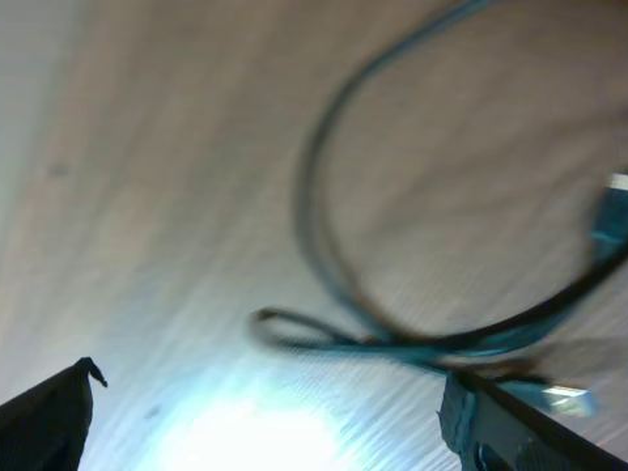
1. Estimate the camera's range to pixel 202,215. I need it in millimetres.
293
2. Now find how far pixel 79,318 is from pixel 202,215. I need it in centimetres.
18.0
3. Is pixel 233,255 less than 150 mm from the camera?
no
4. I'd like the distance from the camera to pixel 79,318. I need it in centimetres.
36.8
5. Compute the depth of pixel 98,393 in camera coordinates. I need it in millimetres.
356
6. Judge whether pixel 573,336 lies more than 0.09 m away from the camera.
yes
